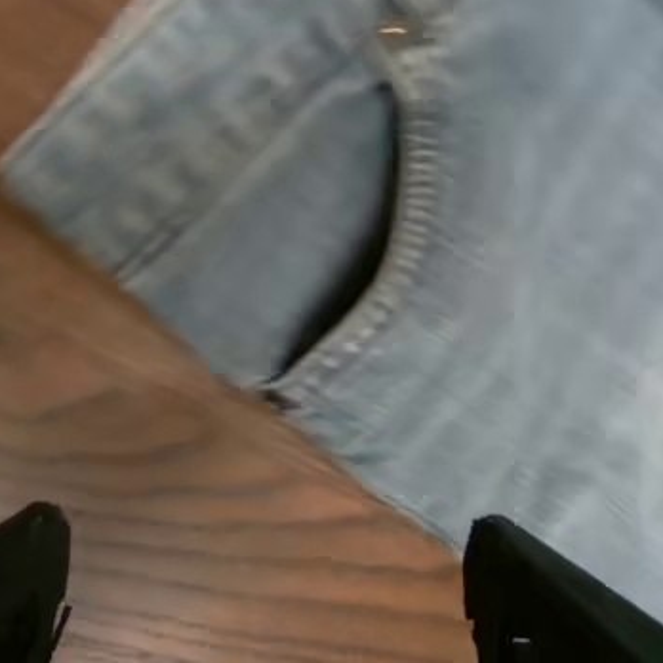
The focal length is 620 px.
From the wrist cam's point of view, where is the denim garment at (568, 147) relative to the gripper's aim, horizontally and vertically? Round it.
right: 4 in; up: 1 in
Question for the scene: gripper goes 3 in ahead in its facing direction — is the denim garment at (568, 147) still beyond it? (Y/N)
Y
